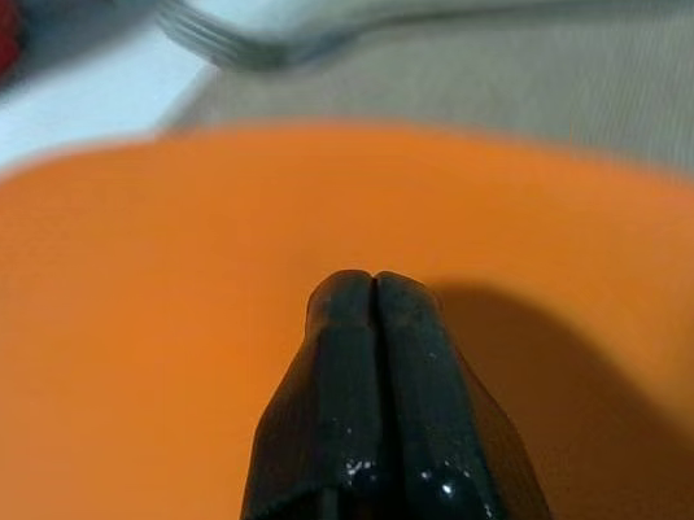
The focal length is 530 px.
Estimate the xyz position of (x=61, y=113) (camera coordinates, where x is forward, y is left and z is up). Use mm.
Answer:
(218, 122, 63)

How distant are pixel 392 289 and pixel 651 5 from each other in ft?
0.517

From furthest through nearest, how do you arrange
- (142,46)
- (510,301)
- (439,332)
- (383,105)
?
(142,46) → (383,105) → (510,301) → (439,332)

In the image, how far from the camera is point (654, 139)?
142mm

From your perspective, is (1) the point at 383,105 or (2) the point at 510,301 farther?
(1) the point at 383,105

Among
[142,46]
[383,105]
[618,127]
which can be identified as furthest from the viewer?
[142,46]

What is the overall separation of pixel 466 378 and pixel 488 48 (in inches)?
5.76

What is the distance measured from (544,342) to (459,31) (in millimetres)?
134

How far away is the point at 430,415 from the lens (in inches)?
2.40

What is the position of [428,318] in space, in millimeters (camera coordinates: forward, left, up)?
(78, -12, -9)

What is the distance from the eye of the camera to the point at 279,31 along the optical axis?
0.215 m

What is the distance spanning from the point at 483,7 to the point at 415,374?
174 millimetres

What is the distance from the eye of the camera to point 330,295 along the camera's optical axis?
88 millimetres

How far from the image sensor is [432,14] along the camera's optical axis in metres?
0.198

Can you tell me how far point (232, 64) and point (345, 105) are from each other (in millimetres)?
54

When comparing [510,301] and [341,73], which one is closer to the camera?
[510,301]

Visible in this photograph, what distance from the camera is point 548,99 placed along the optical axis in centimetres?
16.0

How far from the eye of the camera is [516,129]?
154 millimetres

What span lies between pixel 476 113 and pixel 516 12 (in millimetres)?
56

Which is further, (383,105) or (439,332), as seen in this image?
(383,105)

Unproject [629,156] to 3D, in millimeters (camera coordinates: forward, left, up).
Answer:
(140, -74, 27)

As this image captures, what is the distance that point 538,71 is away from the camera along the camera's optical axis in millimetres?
168

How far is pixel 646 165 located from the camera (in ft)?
0.450
